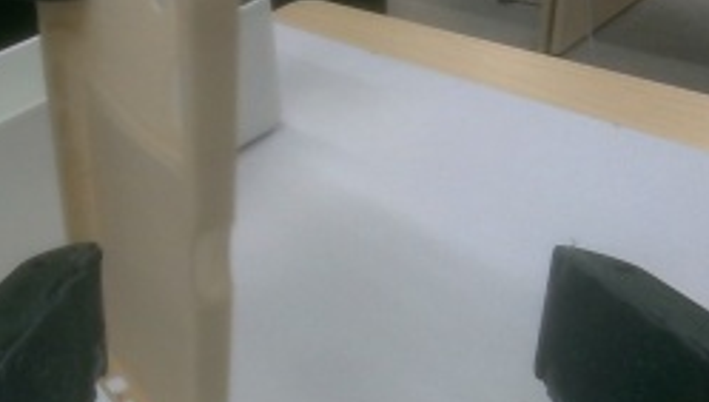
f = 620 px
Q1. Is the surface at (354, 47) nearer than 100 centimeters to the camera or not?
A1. yes

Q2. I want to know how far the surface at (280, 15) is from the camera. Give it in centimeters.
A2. 66.0 centimeters, roughly.

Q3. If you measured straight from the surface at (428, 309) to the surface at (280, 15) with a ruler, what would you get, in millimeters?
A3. Roughly 451 millimeters.

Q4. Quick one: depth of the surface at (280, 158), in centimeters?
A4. About 40.9 centimeters from the camera.

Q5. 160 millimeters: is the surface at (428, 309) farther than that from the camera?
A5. yes

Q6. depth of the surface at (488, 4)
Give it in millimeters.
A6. About 2241 millimeters from the camera.

